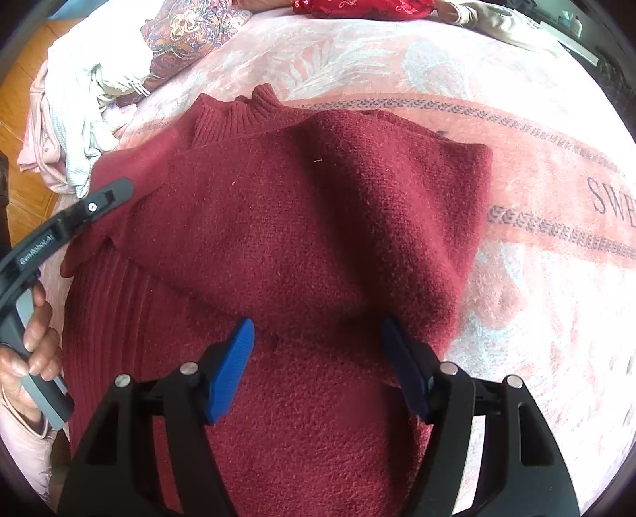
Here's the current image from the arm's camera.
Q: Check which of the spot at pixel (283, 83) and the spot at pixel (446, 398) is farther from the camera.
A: The spot at pixel (283, 83)
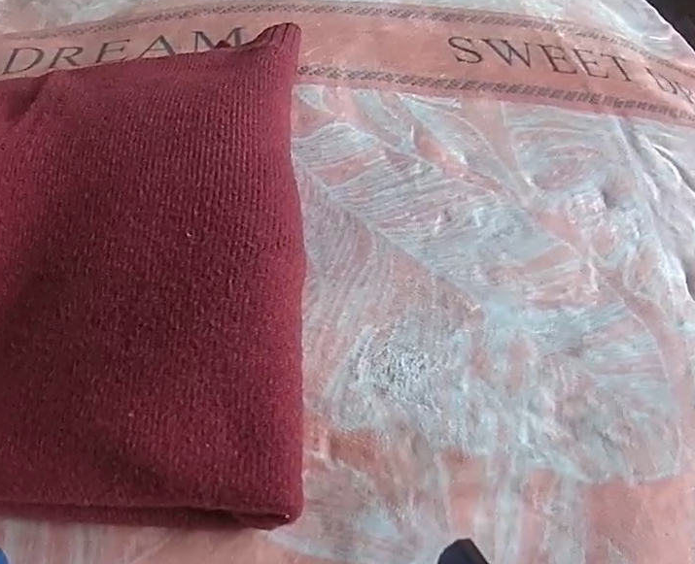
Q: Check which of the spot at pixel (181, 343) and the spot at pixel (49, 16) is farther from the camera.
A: The spot at pixel (49, 16)
